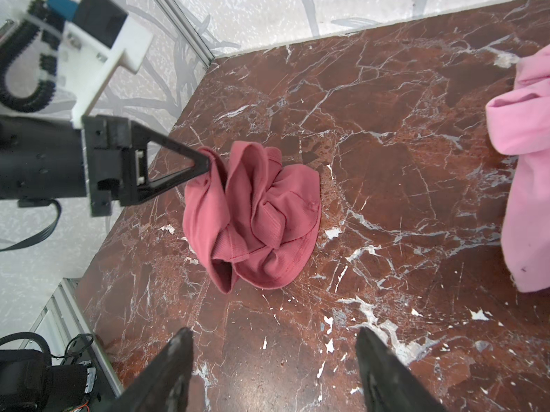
**Question:** Estimate how much forward motion is left before the fingertips draw even with the cloth @ (250, 222). Round it.
**Answer:** 0.20 m

**Question:** Is the cloth @ (250, 222) located at the right of the gripper, in this picture?
**Answer:** no

